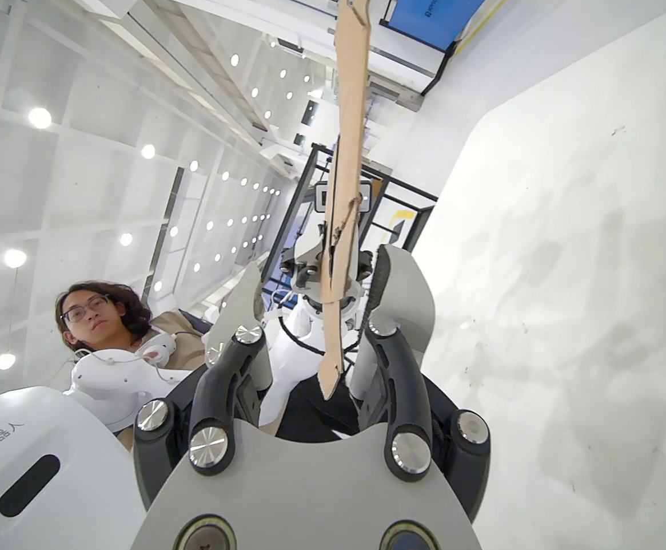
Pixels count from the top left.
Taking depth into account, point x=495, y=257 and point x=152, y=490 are 42.8 centimetres apart.
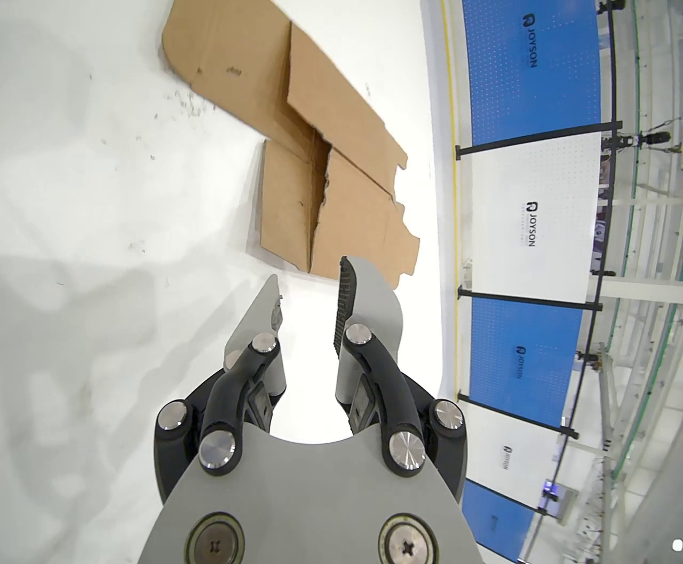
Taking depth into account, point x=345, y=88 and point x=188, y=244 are 17.2 centimetres apart.
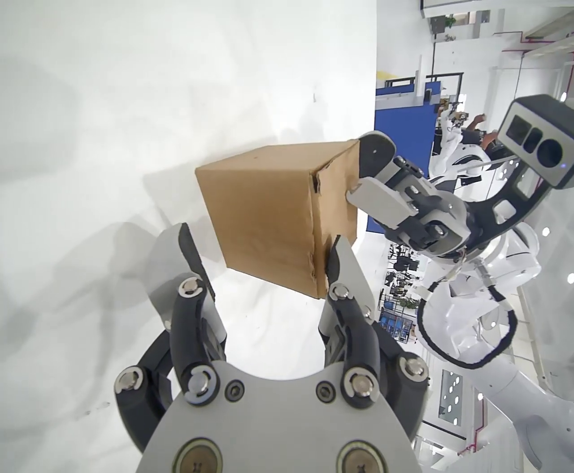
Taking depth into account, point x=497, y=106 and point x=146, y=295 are 705.3 centimetres apart.
